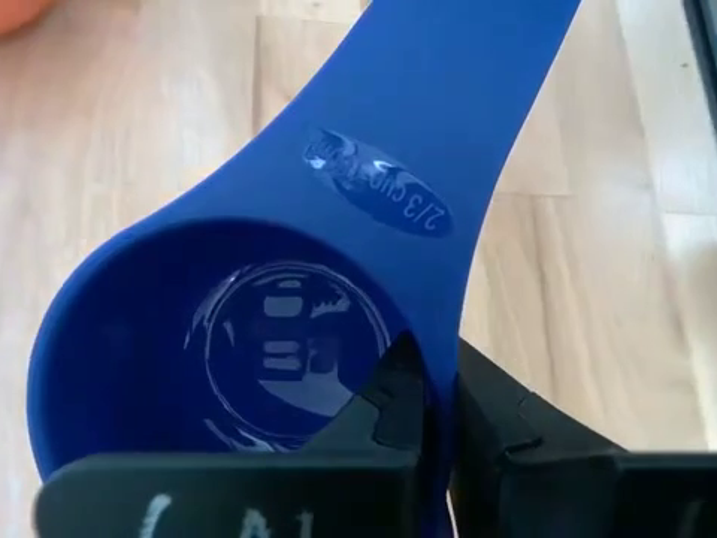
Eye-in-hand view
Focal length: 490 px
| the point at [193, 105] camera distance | 7.8 inches. |
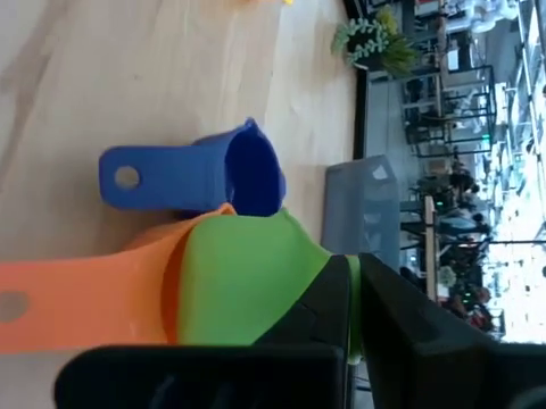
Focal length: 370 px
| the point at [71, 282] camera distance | 6.1 inches. |
